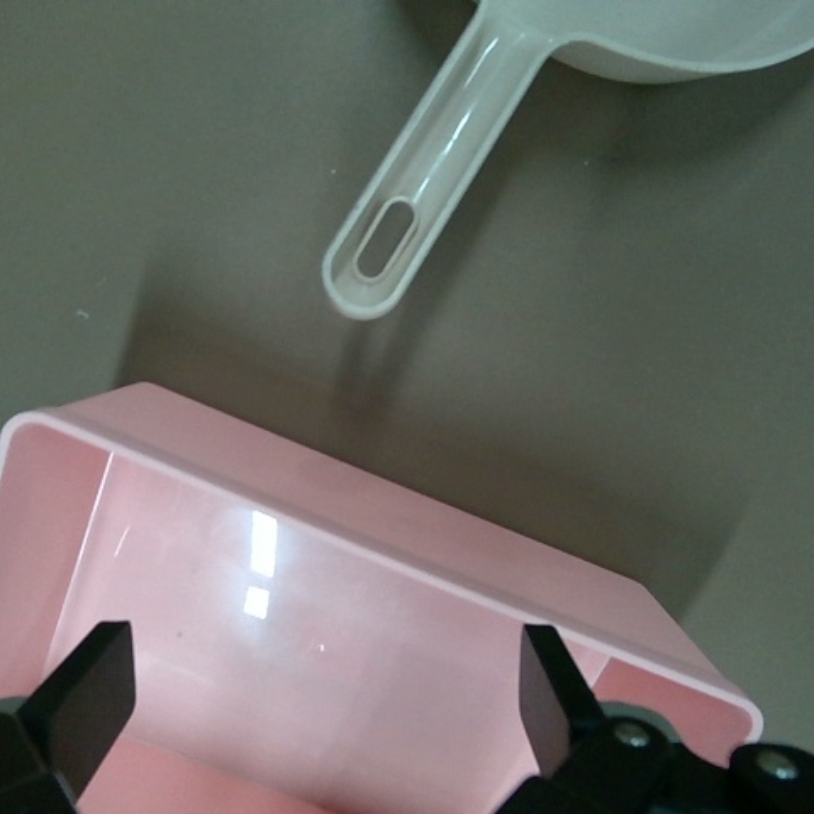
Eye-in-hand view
| fingertip move to the handle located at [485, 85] | Right: 0.052m / up: 0.173m / forward: 0.085m |
| the pink plastic bin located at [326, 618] side relative to gripper (left/right) | Left |
| the pink plastic bin offset from fingertips along pointing direction | 0.202m |
